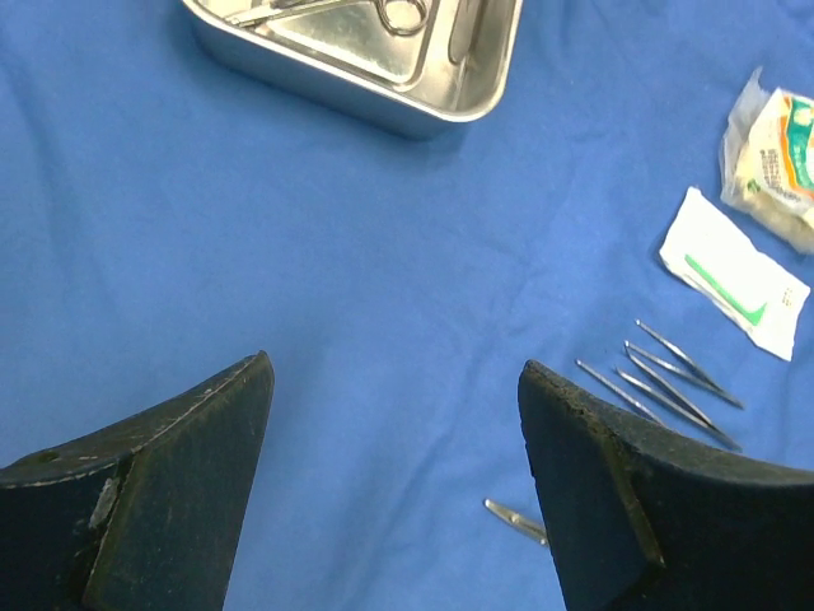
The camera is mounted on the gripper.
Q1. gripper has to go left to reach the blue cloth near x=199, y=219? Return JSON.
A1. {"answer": true}

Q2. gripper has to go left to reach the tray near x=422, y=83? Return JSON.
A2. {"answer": false}

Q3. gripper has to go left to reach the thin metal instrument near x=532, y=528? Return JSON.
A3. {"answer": false}

